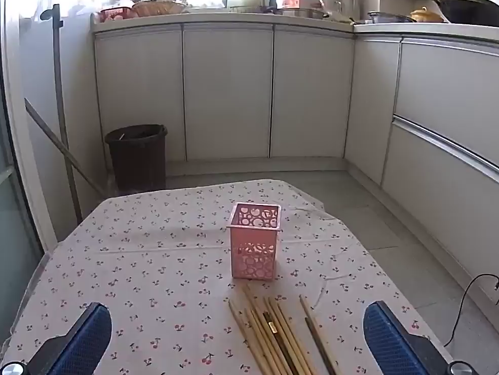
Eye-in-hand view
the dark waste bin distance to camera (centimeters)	111.2
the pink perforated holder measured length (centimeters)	12.1
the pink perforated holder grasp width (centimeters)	6.8
